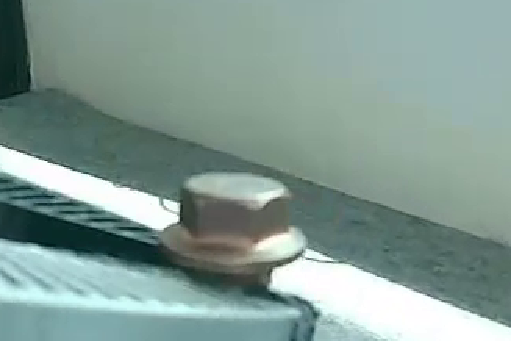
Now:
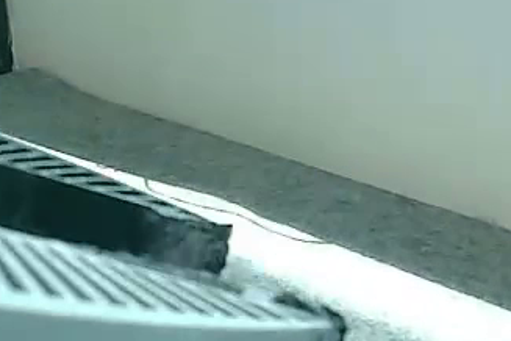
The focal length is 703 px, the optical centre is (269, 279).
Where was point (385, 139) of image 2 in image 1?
[397, 161]
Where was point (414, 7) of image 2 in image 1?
[428, 31]
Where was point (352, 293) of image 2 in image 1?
[365, 313]
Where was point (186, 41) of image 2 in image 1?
[201, 63]
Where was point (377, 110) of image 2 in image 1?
[390, 131]
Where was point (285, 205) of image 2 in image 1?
[298, 225]
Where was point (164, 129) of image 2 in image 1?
[179, 148]
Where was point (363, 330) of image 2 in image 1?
out of view
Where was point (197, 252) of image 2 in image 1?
moved
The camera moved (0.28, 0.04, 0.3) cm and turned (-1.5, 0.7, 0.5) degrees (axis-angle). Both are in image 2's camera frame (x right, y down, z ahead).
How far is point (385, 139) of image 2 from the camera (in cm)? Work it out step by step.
Match in image 1: (397, 161)
Lens distortion: small
Without the rotation = (397, 161) rotated by (1.5, -0.7, -0.5) degrees = (388, 141)
Parallax in x = 388 - 385 = 3 px, too small to triangulate
Depth ~ 52.5 cm
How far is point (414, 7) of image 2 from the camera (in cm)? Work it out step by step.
Match in image 1: (428, 31)
Lens distortion: small
Without the rotation = (428, 31) rotated by (1.5, -0.7, -0.5) degrees = (418, 9)
Parallax in x = 418 - 414 = 4 px, too small to triangulate
Depth ~ 47.2 cm
